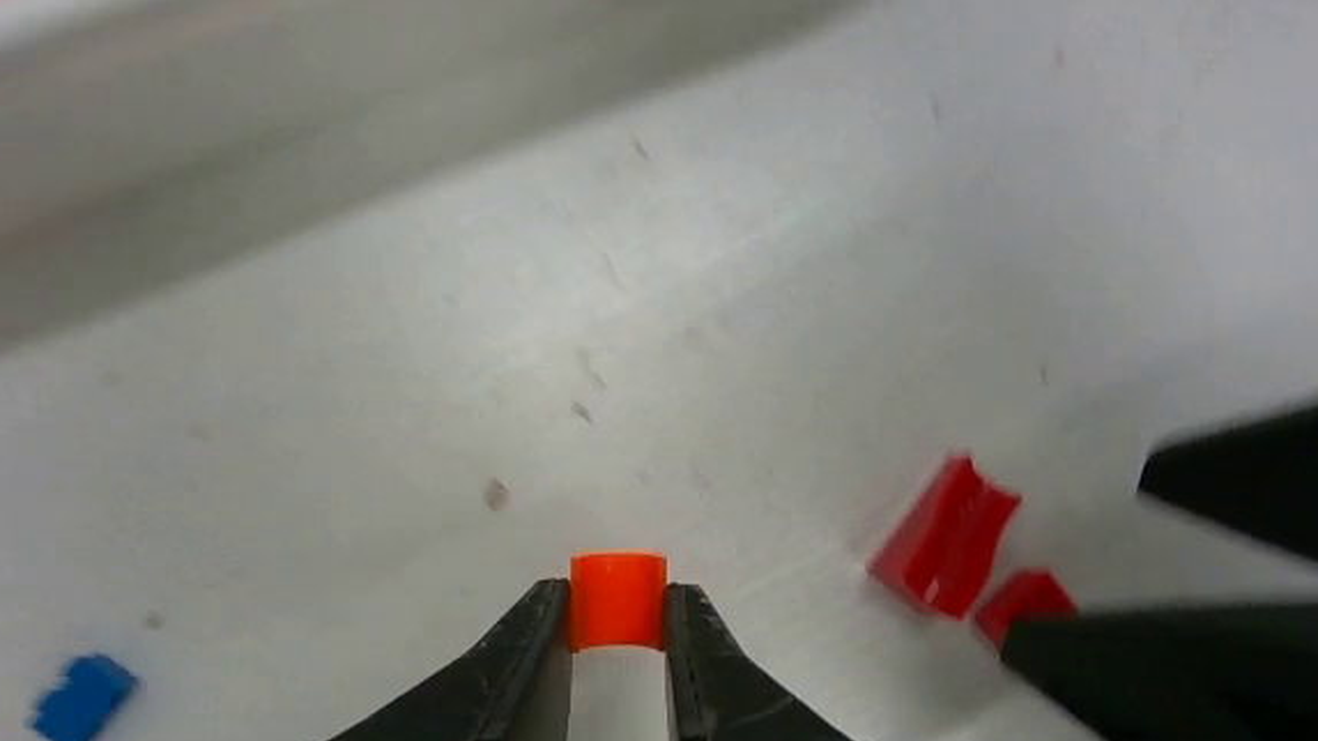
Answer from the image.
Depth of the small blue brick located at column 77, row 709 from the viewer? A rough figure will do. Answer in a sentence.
From the viewpoint of this photo, the small blue brick located at column 77, row 709 is 17 cm away.
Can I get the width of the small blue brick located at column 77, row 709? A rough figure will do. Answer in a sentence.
Measured across, the small blue brick located at column 77, row 709 comes to 1 cm.
